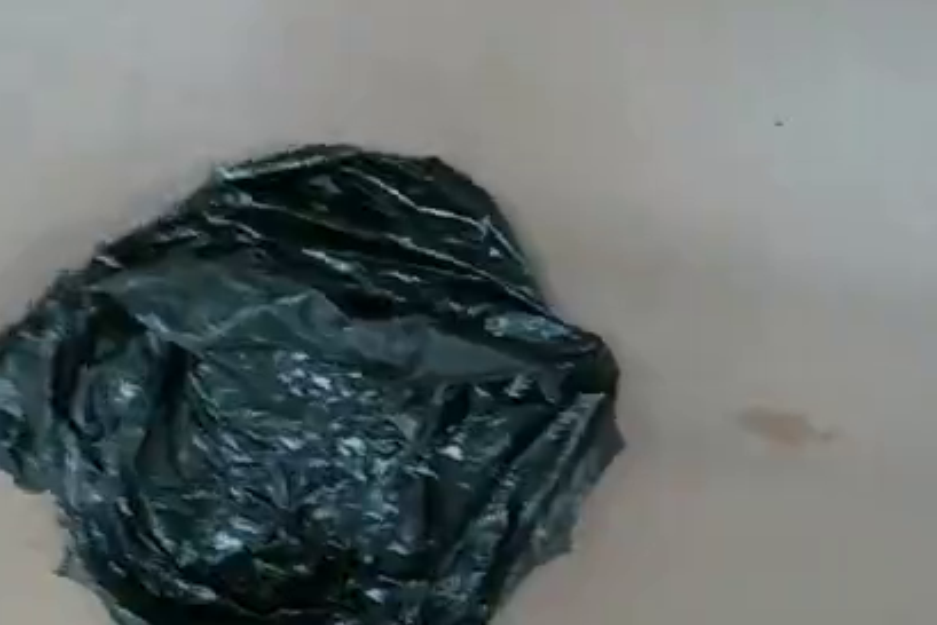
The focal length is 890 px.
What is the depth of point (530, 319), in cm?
52.4
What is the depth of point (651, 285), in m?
0.559
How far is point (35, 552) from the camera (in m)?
0.597
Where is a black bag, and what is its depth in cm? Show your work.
Location: (310, 417)
Opposite edges: (116, 619), (509, 228)
Apparent size = sqrt((509 - 116)^2 + (619 - 228)^2) = 554 px
Physical size ≈ 33.8 cm
Distance = focal length * physical size / apparent size = 890 * 33.8 / 554 = 54.3 cm
